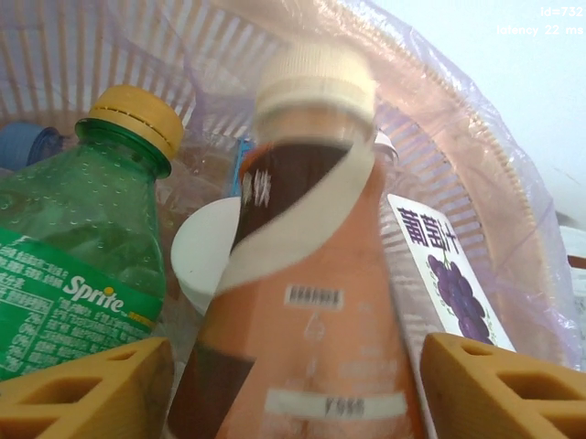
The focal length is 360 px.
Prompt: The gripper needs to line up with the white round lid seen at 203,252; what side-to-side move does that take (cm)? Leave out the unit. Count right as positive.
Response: -3.2

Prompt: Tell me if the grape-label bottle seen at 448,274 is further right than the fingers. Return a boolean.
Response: true

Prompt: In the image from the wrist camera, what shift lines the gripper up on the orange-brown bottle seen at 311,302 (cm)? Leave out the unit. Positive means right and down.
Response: 0.3, -2.4

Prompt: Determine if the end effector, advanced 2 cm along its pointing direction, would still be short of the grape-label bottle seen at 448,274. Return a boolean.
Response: true

